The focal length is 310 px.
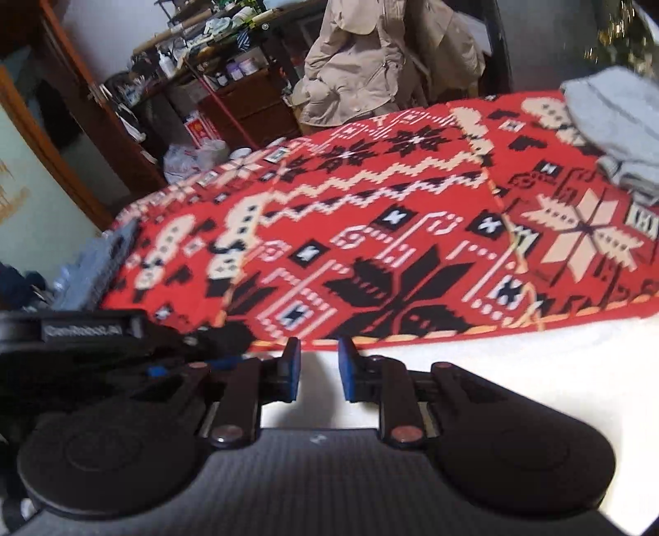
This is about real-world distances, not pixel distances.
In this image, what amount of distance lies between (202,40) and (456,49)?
4.268 feet

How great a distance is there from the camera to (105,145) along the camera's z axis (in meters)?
2.11

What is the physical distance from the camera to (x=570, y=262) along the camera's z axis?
0.479 ft

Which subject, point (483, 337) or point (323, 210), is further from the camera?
point (323, 210)

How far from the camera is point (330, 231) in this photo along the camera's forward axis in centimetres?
25.6

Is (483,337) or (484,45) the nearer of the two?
(483,337)

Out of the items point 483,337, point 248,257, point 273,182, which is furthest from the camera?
point 273,182

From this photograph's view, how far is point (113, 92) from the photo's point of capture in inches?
56.98

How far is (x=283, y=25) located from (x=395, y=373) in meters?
1.54

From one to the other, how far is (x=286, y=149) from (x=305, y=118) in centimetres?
43.6

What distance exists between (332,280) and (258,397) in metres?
0.15

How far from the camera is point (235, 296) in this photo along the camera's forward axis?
25.0 centimetres

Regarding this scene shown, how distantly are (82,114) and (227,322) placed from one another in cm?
300.6

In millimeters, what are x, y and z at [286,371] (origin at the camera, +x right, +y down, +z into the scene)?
(-10, 33, 95)

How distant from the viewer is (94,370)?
113mm

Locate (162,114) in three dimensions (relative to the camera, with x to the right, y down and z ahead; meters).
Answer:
(-1.222, -1.223, 1.966)

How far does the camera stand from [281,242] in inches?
10.73

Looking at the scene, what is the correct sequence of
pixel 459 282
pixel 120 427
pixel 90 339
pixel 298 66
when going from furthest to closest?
1. pixel 298 66
2. pixel 459 282
3. pixel 90 339
4. pixel 120 427

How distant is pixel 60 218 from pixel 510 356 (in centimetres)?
195.5

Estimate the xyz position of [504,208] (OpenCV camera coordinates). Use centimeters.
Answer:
(14.0, -4.6, 19.5)

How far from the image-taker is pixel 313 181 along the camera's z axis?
1.052 ft

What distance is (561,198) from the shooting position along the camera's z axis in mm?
176
